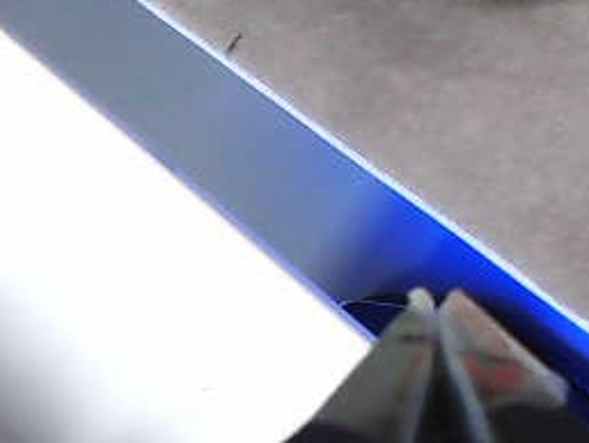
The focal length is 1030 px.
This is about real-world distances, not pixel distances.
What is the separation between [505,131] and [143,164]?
6.11 inches

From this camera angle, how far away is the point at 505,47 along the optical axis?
1.266 feet

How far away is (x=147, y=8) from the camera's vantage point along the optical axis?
46.3 cm

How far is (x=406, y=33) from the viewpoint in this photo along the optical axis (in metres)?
0.405

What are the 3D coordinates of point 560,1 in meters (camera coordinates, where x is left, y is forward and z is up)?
(-0.101, 0.380, 0.084)

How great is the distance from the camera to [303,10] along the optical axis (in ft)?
1.400

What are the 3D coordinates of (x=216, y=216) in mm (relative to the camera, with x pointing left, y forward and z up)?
(31, 424, 2)

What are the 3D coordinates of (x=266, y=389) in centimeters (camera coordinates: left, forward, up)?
(1.0, 39.9, -6.2)

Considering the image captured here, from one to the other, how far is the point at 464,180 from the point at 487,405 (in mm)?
286

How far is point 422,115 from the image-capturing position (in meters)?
0.395

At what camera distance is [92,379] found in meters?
0.432

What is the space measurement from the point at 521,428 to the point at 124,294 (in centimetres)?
34.9

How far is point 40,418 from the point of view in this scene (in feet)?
1.440

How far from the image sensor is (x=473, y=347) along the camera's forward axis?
0.115 meters

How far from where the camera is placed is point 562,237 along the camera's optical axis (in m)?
0.362

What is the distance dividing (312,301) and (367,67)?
9.5 centimetres
